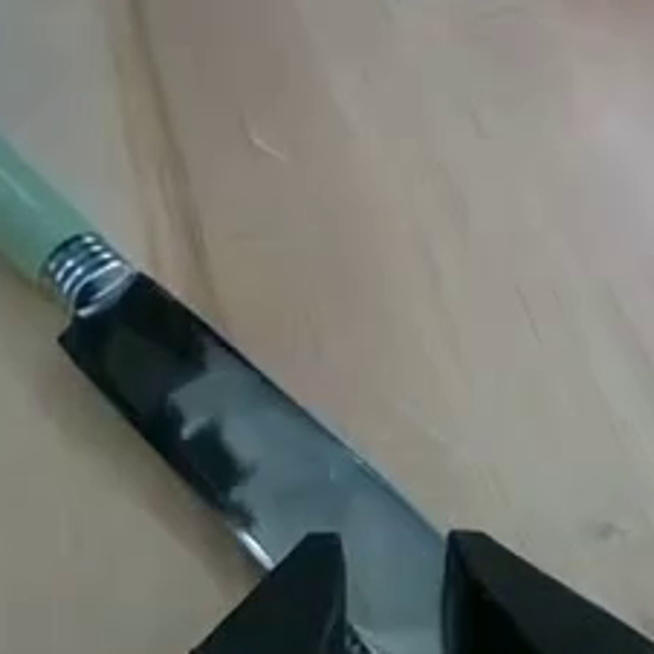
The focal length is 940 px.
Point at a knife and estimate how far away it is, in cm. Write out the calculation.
Location: (256, 455)
Edges: (103, 391), (188, 308)
Size in pixels = sqrt((188 - 103)^2 + (391 - 308)^2) = 119 px
Actual size: about 1.6 cm
Distance = focal length * actual size / size in pixels = 940 * 1.6 / 119 = 12.6 cm
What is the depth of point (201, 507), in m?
0.120
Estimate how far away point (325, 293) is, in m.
0.140
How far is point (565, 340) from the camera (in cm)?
13.3
